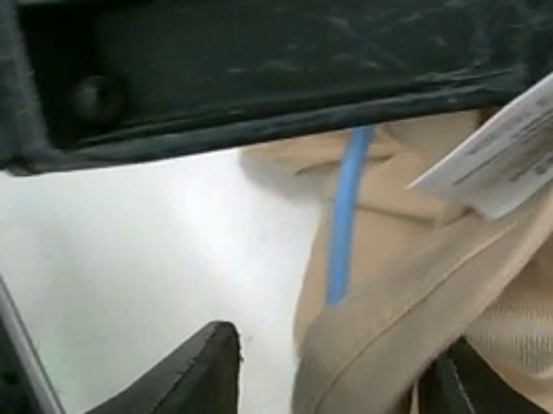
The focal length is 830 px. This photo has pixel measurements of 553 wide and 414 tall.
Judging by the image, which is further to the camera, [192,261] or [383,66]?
[192,261]

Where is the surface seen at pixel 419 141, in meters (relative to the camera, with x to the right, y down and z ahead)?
(0.023, -0.010, 0.130)

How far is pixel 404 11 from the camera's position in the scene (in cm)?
11.3

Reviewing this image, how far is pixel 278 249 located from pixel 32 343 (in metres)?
0.177

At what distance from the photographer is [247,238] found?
1.691 feet

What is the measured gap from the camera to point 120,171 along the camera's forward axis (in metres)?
0.587

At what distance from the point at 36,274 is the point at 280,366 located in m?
0.202

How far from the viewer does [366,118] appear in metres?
0.117

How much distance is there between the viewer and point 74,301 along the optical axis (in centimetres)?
55.0

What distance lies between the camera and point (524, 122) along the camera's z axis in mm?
115

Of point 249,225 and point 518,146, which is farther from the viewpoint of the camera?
point 249,225

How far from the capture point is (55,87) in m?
0.121

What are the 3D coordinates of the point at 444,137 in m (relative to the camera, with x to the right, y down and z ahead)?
(0.026, -0.011, 0.126)

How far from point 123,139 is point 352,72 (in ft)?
0.112

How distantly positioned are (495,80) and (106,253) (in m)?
0.471

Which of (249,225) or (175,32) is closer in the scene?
(175,32)

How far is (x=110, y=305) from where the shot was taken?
0.536 m

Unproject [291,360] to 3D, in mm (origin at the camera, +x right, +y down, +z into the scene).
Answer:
(9, 86, 464)

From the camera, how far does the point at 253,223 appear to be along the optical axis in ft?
1.701

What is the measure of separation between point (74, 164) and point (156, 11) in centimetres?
2.5

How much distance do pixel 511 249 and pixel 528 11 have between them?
0.035 m
